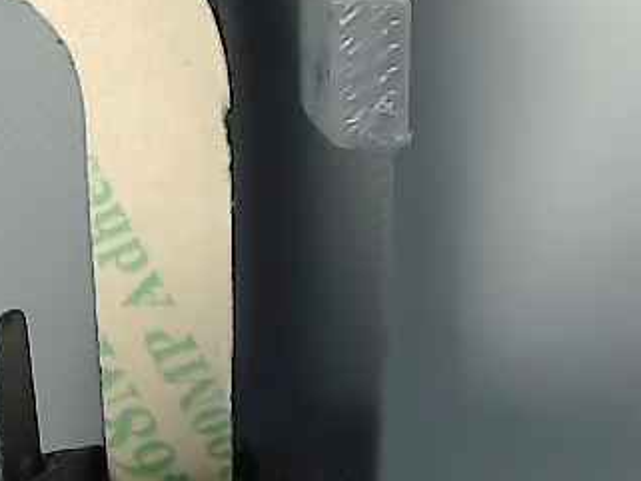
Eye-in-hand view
The camera is separated from the point at (566, 136) by 18 centimeters.
The point at (562, 90) sits 18 centimeters from the camera.
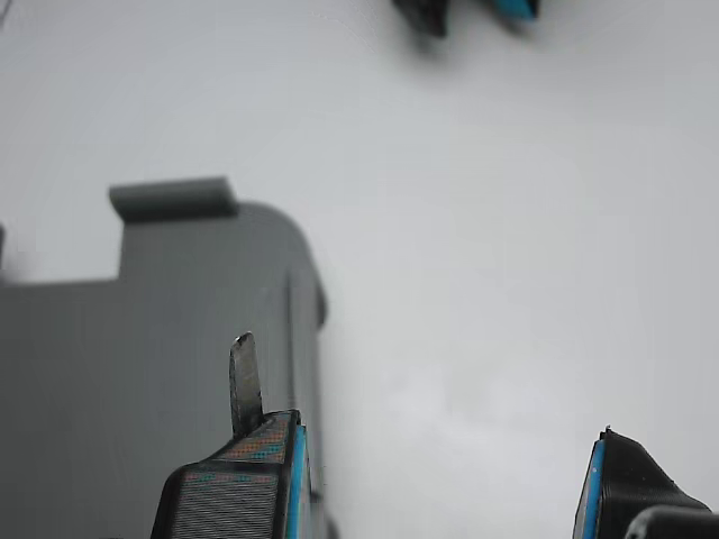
The camera is separated from the point at (391, 72) by 42 centimeters.
The point at (493, 504) sits 32 centimeters from the camera.
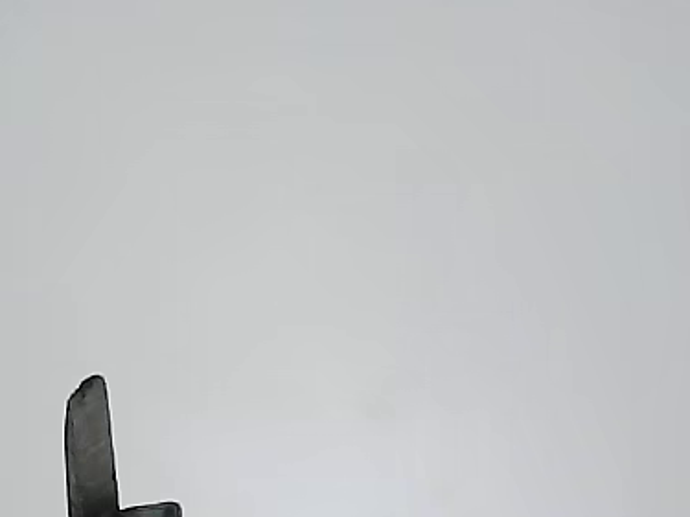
The camera is separated from the point at (387, 28) by 34 centimeters.
The point at (391, 368) sits 29 centimeters from the camera.
